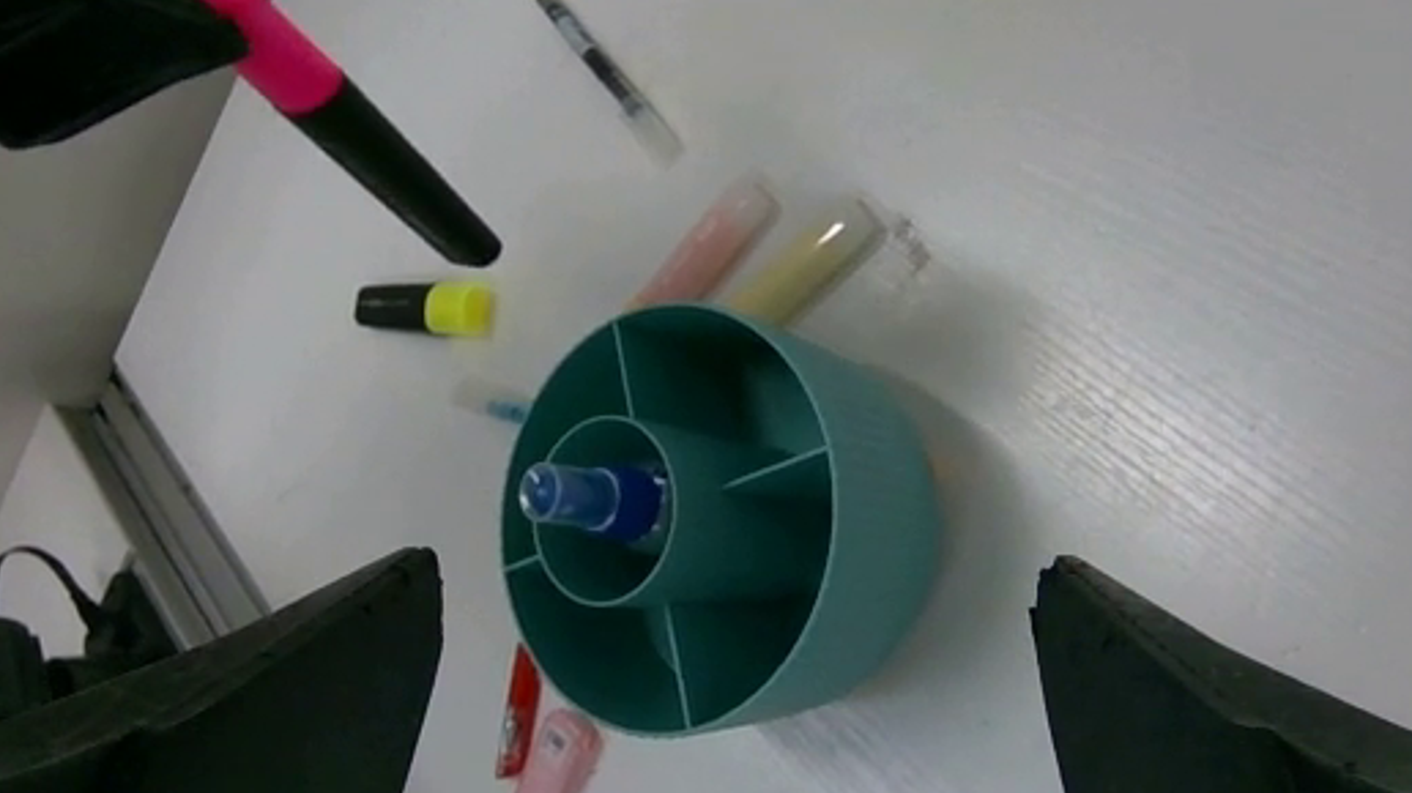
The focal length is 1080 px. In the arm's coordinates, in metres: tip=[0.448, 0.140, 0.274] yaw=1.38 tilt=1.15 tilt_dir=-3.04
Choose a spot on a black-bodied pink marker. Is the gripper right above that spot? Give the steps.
Black-bodied pink marker: at (288, 64)
Spot straight below the gripper: (1174, 617)
Offset right in the image ≈ -0.144 m
Offset up in the image ≈ 0.129 m
Image right, in the arm's axes = (cos(yaw), sin(yaw)) = (cos(1.38), sin(1.38)) = (0.190, 0.982)
Image up, in the arm's axes = (-sin(yaw), cos(yaw)) = (-0.982, 0.190)
Move = offset right × image right + offset up × image up = -0.144 × (0.190, 0.982) + 0.129 × (-0.982, 0.190) = (-0.154, -0.117) m
Goal = tip + move = (0.448, 0.140) + (-0.154, -0.117) = (0.294, 0.023) m
Length of the move = √((-0.154)² + (-0.117)²) = 0.193 m
Lined up (within 0.02 m)? 0.193 ≥ 0.02, so no
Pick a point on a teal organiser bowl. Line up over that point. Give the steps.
Teal organiser bowl: at (792, 570)
Spot straight below the gripper: (1174, 617)
Offset right in the image ≈ -0.122 m
Offset up in the image ≈ 0.017 m
Image right, in the arm's axes = (cos(yaw), sin(yaw)) = (cos(1.38), sin(1.38)) = (0.190, 0.982)
Image up, in the arm's axes = (-sin(yaw), cos(yaw)) = (-0.982, 0.190)
Move = offset right × image right + offset up × image up = -0.122 × (0.190, 0.982) + 0.017 × (-0.982, 0.190) = (-0.040, -0.117) m
Goal = tip + move = (0.448, 0.140) + (-0.040, -0.117) = (0.408, 0.023) m
Length of the move = √((-0.040)² + (-0.117)²) = 0.124 m
Lined up already (within 0.02 m)? 0.124 ≥ 0.02, so no
